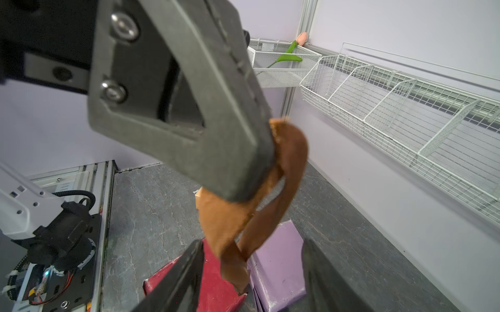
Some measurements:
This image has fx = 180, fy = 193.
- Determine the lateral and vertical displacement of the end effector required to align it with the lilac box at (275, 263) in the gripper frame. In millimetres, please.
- It's 47 mm to the right and 266 mm down.
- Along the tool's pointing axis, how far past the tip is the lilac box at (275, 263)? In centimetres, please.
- Estimated 16.4 cm.
